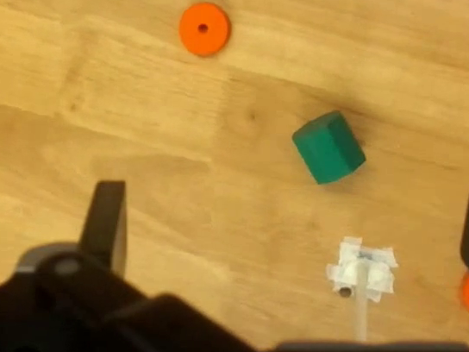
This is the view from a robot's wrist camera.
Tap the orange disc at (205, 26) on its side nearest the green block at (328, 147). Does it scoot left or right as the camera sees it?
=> left
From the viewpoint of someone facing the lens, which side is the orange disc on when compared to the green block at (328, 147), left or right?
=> right
